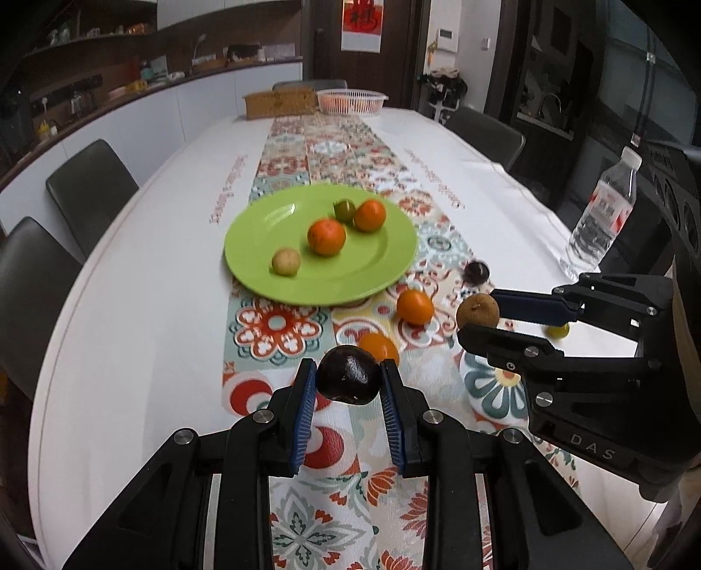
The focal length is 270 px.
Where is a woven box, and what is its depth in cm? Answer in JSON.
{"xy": [285, 101], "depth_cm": 75.2}
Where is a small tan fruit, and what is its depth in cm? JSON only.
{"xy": [478, 309], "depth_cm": 14.1}
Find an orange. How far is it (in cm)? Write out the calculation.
Pixel: (415, 305)
Edges: (408, 322), (423, 292)
Size in the image = √((423 − 408)² + (322 − 292)²) = 34 px
Actual size ≈ 3.0 cm
Distance = focal length × actual size / size in the image = 270 × 3.0 / 34 = 23.8 cm
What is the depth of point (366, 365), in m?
0.114
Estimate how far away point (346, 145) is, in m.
0.555
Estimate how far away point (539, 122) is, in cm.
143.6
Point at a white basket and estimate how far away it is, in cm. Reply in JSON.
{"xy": [334, 101], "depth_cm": 75.5}
